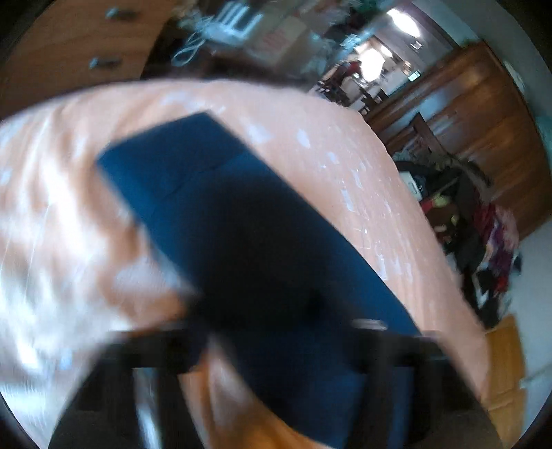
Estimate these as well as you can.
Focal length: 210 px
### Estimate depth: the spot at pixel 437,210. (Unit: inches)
44.2 inches

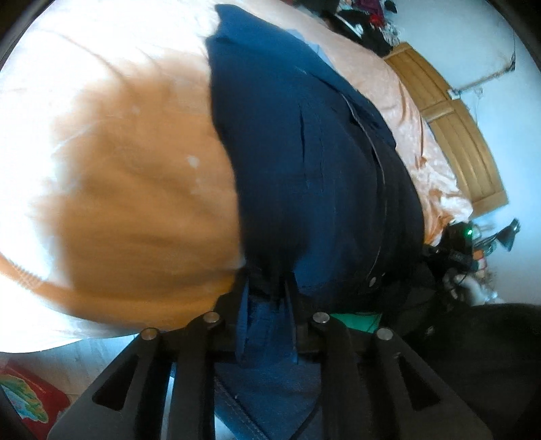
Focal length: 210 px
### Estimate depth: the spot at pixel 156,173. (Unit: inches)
3.4 inches

